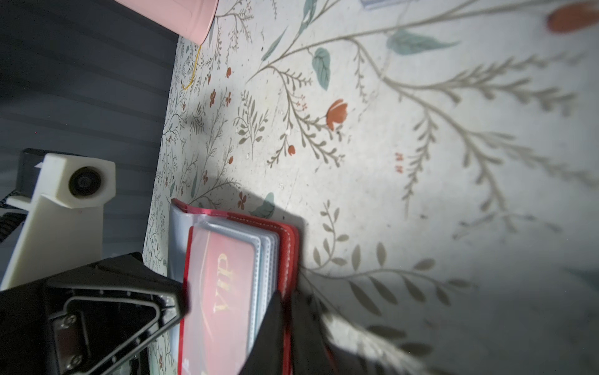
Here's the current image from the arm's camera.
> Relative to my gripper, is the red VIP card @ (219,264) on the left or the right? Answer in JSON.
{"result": "left"}
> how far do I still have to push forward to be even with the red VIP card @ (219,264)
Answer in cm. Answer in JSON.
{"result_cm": 1.7}
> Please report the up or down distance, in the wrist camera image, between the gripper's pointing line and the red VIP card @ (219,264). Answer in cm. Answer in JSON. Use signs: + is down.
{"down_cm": -0.5}
